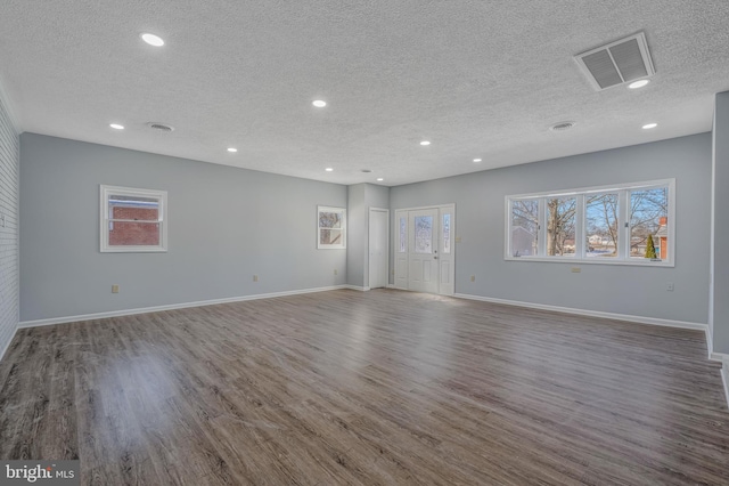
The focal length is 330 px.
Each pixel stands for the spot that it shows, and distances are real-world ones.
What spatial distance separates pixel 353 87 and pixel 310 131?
58.6 inches

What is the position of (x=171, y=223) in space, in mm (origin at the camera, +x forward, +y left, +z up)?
(6047, 3554, 367)

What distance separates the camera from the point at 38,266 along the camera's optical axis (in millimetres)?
4863

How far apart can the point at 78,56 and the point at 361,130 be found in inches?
116

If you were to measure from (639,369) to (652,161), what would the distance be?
11.6 ft

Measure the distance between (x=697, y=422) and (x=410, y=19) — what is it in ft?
11.5

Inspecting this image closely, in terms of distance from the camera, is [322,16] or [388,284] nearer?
[322,16]

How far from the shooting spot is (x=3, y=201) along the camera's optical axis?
3838mm

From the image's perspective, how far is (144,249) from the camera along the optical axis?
575cm

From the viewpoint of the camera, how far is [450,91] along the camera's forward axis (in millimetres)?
3365

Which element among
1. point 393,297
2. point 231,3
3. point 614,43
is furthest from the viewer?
point 393,297

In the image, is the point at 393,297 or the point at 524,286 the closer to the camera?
the point at 524,286

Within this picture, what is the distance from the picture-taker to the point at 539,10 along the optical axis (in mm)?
2188

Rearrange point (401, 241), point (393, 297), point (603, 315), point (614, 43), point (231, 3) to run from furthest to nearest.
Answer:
point (401, 241) → point (393, 297) → point (603, 315) → point (614, 43) → point (231, 3)

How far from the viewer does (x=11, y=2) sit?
2145 mm

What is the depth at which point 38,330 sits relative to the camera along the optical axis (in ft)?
15.1

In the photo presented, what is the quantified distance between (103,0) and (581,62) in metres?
3.59

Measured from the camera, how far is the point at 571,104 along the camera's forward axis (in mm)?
3674

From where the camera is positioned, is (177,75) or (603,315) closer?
(177,75)

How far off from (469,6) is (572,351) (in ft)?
12.3

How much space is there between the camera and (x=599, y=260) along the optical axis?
18.4 ft

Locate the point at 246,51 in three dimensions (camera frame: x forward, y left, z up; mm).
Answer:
(2680, 962, 1557)

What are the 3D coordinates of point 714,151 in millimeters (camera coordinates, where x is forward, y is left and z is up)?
(3502, -3734, 978)
